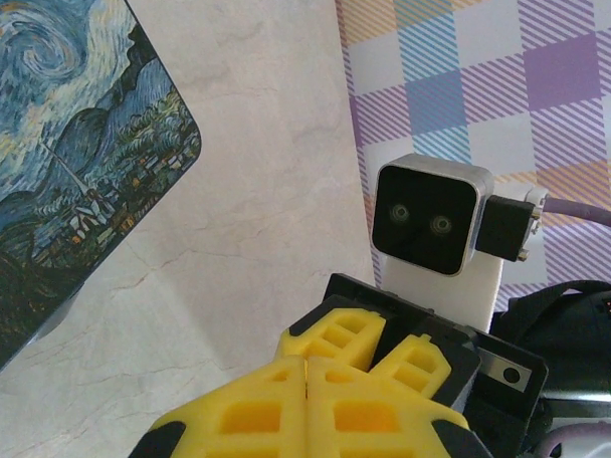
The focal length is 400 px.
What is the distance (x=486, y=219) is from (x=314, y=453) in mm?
127

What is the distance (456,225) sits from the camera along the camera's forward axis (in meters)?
0.153

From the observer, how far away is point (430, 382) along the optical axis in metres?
0.126

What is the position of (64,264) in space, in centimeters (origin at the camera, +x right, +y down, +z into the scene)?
(-8.5, 1.3, 13.7)

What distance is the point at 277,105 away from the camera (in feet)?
1.408

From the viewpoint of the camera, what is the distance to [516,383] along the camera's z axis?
0.513ft

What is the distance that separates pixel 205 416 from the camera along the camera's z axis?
0.211 ft

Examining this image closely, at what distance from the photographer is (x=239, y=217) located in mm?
350

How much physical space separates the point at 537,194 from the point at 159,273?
226 mm

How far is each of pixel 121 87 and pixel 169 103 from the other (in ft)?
0.088

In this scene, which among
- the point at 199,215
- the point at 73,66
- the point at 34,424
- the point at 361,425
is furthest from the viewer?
the point at 199,215

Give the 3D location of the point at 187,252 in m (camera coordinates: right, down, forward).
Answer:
(-0.087, 0.018, 0.291)

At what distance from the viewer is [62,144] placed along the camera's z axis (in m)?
0.140

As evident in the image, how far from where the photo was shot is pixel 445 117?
0.637 m

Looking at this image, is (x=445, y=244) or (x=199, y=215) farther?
(x=199, y=215)

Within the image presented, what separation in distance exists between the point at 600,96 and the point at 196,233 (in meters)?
0.577

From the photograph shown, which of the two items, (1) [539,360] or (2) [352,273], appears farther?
(2) [352,273]

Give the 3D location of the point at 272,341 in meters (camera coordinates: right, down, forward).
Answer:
(-0.031, 0.108, 0.377)

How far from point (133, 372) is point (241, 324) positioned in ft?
0.363

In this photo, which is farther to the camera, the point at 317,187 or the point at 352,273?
the point at 352,273

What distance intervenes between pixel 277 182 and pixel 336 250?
0.510ft

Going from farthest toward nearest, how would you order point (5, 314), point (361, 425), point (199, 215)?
point (199, 215), point (5, 314), point (361, 425)

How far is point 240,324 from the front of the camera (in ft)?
1.106
